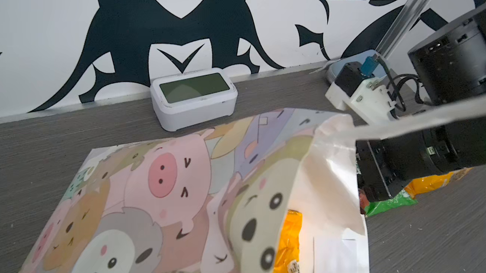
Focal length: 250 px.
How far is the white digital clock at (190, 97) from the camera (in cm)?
41.7
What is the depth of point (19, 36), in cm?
32.7
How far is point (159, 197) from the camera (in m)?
0.161
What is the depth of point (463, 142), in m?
0.218
